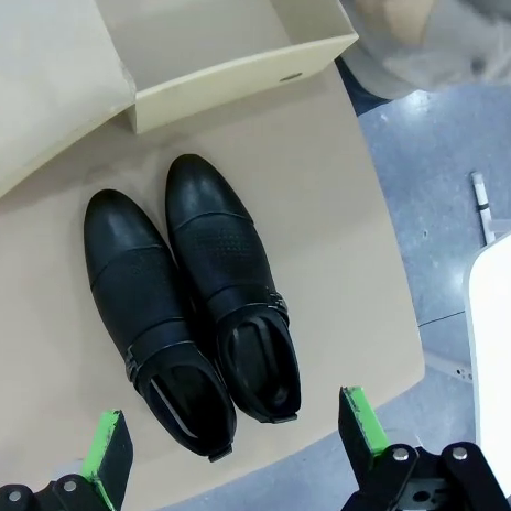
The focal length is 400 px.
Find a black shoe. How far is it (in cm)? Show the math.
Pixel: (216, 243)
Endpoints: (181, 156), (285, 419)
Span in the image = √((285 − 181)² + (419 − 156)²) = 283 px
Real span ≈ 26.6 cm
Depth = focal length × real span ÷ span in the image = 400 × 26.6 ÷ 283 = 37.6 cm
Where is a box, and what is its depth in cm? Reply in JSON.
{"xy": [10, 111], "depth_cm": 33.5}
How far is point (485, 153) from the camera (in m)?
1.546
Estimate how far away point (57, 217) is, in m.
0.380
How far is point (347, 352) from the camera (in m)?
0.465
